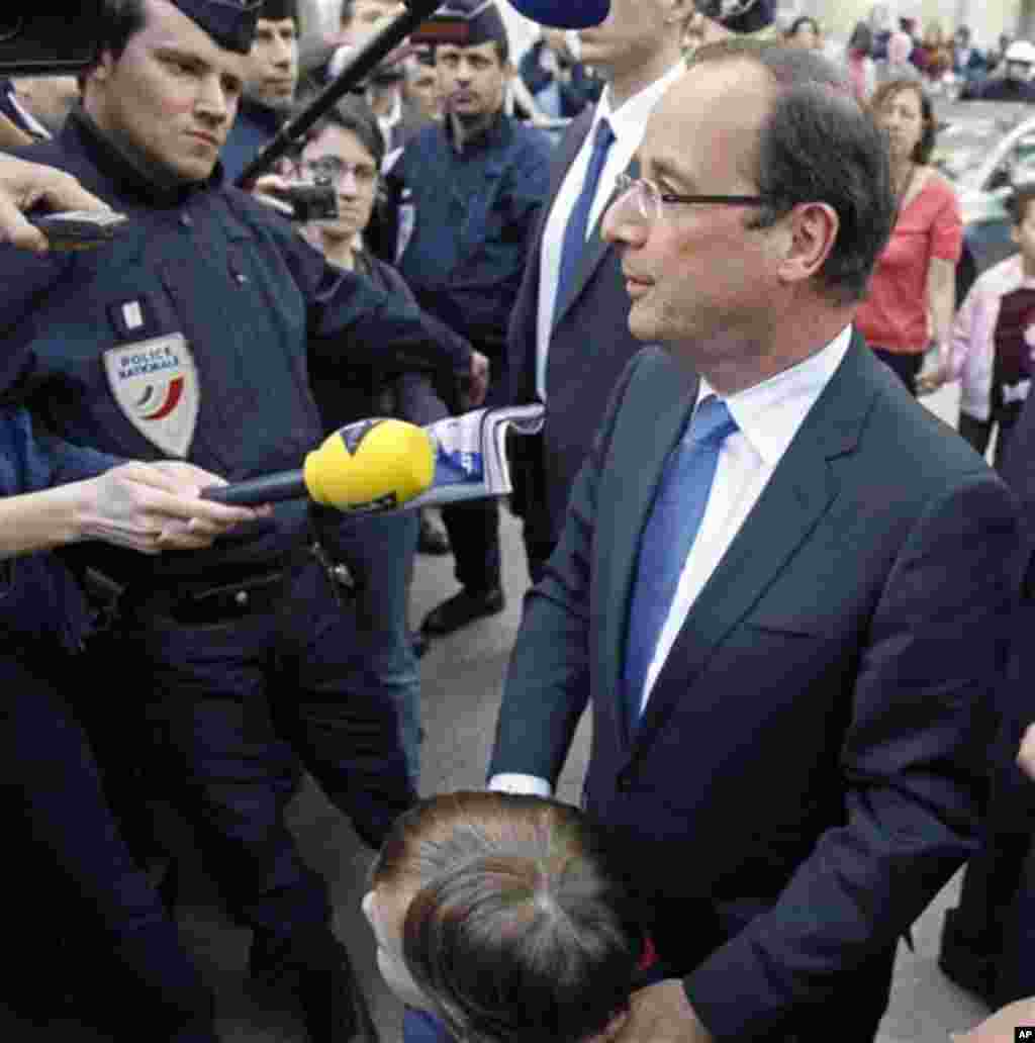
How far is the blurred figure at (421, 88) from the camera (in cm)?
596.9
